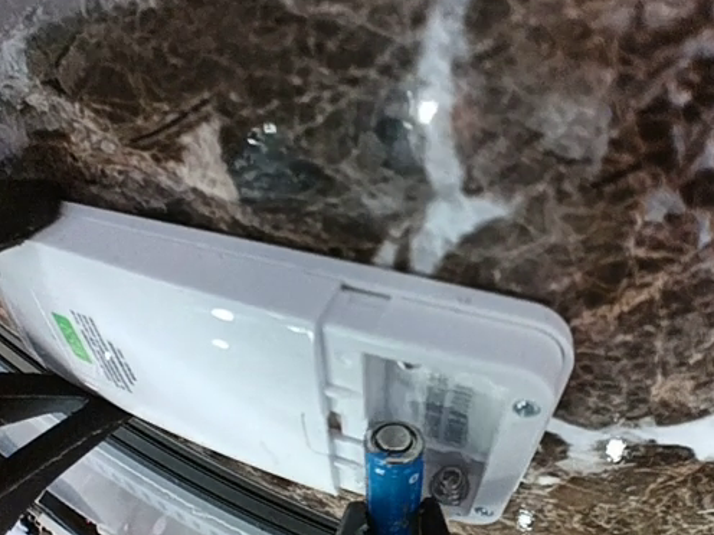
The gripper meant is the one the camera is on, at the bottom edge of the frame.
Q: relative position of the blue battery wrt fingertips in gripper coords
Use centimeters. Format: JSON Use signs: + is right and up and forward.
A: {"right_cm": 0.0, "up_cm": 2.1, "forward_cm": -0.7}
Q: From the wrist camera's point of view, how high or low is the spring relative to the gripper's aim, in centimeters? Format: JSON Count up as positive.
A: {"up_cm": 1.1}
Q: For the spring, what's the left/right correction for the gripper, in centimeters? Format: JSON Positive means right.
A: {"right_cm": 1.1}
